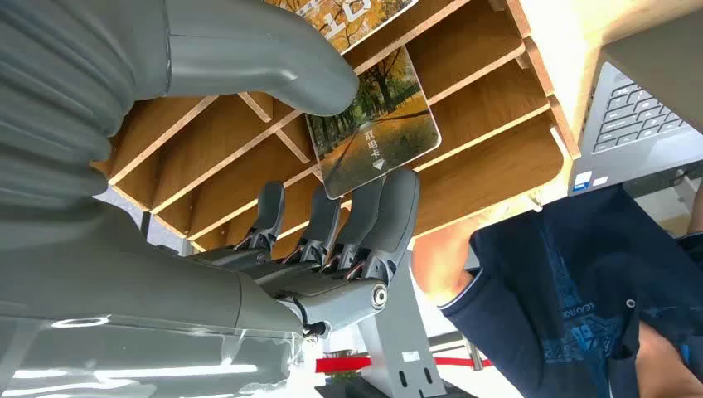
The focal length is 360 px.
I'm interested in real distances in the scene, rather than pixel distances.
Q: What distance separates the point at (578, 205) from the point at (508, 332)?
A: 260 millimeters
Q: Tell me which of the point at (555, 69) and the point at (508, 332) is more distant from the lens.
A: the point at (508, 332)
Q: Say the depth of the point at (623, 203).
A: 607 millimeters
